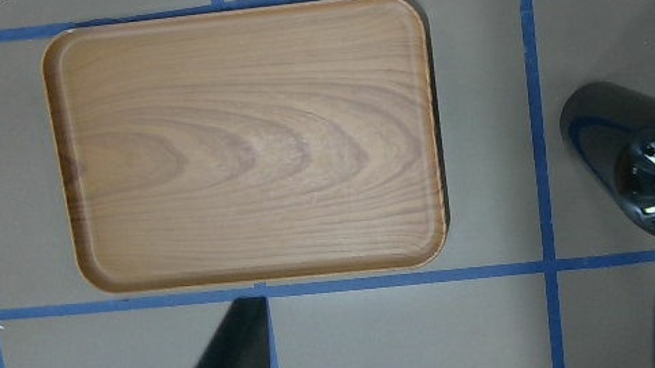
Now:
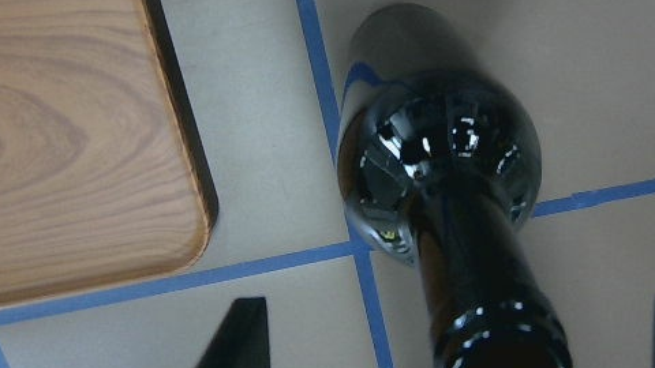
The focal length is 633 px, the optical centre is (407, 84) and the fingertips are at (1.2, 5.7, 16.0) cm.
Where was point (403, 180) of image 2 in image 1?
out of view
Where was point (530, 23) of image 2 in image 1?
out of view
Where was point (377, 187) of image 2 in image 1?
[648, 183]
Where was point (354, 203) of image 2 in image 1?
[627, 195]
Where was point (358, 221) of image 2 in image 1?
[628, 205]
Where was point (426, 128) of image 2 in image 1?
out of view
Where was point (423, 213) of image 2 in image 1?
out of view
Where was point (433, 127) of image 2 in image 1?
out of view
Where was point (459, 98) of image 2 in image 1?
out of view
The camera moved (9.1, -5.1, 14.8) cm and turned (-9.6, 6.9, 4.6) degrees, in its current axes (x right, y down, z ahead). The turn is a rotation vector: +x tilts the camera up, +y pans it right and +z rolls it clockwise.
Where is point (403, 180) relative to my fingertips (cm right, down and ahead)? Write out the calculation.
In image 1: out of view, so can't triangulate
Depth by eye ≈ 20.0 cm
Right of the camera = (x - centre x) · depth / focal length = (403 - 407) · 20.0 / 633 = -0.1 cm
Down from the camera = (y - centre y) · depth / focal length = (180 - 84) · 20.0 / 633 = 3.0 cm
Offset = (right, down, depth) - fingertips = (-0.1, 3.0, 20.0) - (1.2, 5.7, 16.0) = (-1.3, -2.7, 4.0) cm
Between the fingers? no
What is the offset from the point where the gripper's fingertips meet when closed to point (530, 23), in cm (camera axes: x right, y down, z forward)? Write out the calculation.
In image 1: out of view, so can't triangulate
Depth by eye ≈ 37.0 cm
Right of the camera = (x - centre x) · depth / focal length = (530 - 407) · 37.0 / 633 = 7.2 cm
Down from the camera = (y - centre y) · depth / focal length = (23 - 84) · 37.0 / 633 = -3.6 cm
Offset = (right, down, depth) - fingertips = (7.2, -3.6, 37.0) - (1.2, 5.7, 16.0) = (6.0, -9.3, 21.0) cm
Between the fingers? no
